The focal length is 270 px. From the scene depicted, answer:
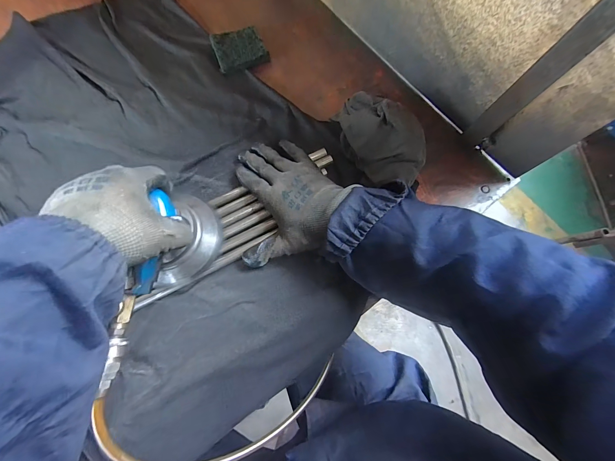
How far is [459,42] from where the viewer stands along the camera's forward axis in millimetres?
321

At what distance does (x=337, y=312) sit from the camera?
0.331 m

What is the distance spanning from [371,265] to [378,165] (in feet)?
0.441

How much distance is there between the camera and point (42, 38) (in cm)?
43.8

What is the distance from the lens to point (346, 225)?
0.274 m

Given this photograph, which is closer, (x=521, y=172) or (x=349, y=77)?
(x=521, y=172)

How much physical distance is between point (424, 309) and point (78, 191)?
1.135ft

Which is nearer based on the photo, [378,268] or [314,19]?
[378,268]

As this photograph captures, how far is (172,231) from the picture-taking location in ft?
0.784

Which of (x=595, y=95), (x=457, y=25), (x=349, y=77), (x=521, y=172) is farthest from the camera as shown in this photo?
(x=349, y=77)

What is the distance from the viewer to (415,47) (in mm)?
371

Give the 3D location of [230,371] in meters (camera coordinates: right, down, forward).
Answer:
(-0.087, 0.160, 0.306)

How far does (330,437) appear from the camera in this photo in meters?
0.346

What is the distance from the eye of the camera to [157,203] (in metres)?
0.261

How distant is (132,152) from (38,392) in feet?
1.061

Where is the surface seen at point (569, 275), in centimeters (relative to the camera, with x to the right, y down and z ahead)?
(19.5, 3.4, 20.0)

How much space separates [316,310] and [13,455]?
25.1 cm

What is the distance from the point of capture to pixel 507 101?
1.001 ft

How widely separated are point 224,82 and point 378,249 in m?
0.349

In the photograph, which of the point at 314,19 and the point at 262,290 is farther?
the point at 314,19

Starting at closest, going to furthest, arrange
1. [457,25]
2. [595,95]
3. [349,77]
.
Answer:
[595,95] → [457,25] → [349,77]

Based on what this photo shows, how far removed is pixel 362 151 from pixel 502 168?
202 mm

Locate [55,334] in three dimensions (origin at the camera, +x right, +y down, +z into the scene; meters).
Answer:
(-0.156, 0.065, 0.167)
